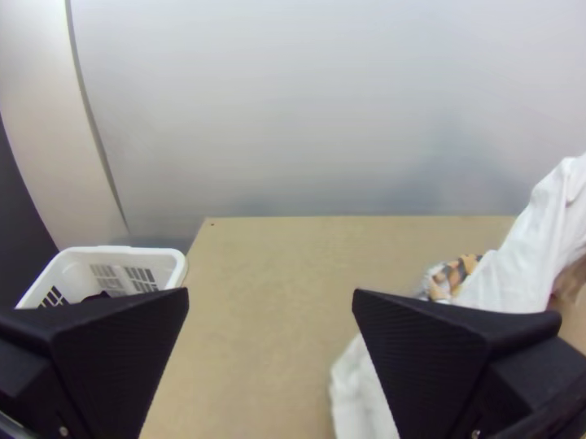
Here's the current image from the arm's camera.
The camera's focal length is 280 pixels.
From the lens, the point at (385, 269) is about 44.6 cm away.
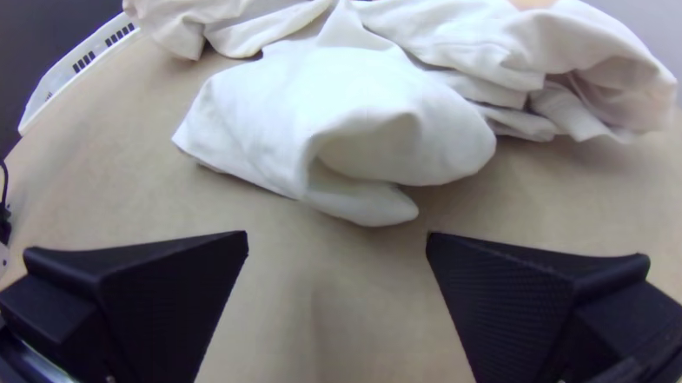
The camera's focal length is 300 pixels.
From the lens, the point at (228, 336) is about 12.7 cm away.
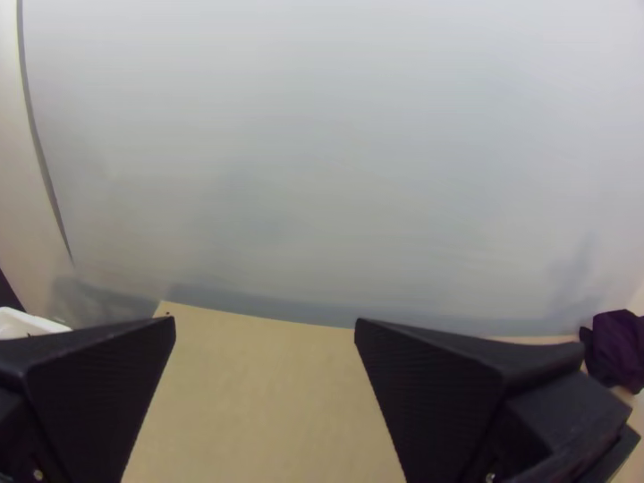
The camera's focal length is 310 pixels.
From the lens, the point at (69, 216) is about 58.7 cm away.
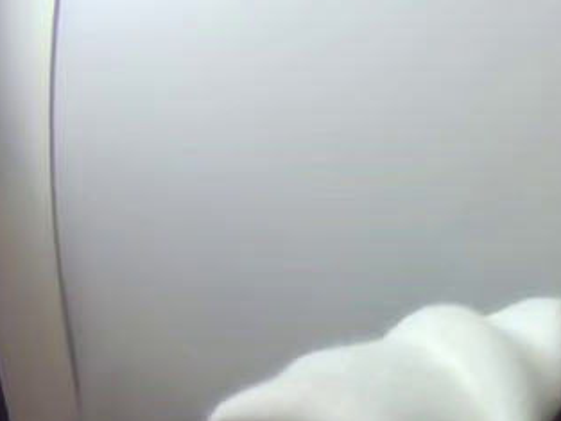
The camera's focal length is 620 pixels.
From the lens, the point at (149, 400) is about 119.4 cm away.
